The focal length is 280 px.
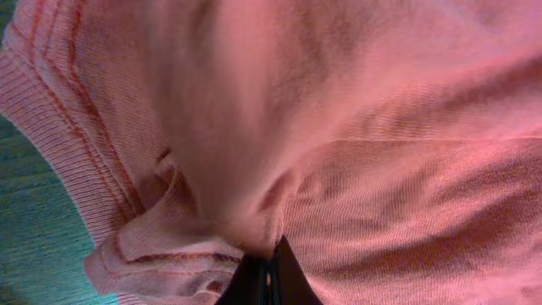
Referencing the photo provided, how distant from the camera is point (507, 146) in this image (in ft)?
0.301

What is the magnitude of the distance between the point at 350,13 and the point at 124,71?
0.067 m

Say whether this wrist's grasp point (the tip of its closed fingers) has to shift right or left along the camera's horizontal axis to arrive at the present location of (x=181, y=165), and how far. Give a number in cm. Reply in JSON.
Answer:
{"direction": "left", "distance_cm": 2.8}

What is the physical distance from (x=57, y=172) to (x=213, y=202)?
0.050 metres

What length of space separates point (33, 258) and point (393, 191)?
127 millimetres

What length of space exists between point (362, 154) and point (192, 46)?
2.40 inches

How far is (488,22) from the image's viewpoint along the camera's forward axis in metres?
0.080

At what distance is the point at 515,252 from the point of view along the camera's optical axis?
0.095 m

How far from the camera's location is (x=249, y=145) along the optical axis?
0.084m

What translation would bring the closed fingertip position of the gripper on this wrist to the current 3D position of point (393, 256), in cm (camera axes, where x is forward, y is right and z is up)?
(0.4, 4.5, -0.4)

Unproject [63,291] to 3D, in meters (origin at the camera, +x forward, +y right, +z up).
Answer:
(0.100, -0.076, -0.051)

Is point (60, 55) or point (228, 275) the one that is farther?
point (228, 275)

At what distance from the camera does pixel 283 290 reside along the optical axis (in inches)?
2.36

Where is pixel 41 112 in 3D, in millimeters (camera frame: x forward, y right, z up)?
(79, -67, 12)

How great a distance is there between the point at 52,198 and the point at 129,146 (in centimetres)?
3.3

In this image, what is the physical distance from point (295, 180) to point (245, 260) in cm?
2.9

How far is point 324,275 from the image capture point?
0.331ft

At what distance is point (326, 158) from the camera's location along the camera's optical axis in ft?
0.292

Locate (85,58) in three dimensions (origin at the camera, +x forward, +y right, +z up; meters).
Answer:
(0.078, -0.053, 0.027)

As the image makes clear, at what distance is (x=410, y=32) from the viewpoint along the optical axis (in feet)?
0.253

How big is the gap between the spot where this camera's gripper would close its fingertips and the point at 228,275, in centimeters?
1.9

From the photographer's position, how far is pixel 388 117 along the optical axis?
85 mm
